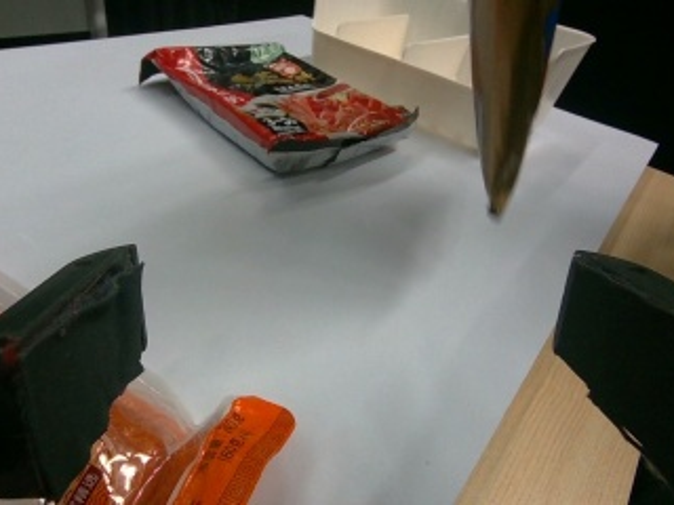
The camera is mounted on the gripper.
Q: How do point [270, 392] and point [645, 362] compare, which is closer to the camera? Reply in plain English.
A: In the depth comparison of point [270, 392] and point [645, 362], the closer one is point [645, 362].
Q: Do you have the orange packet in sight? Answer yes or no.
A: yes
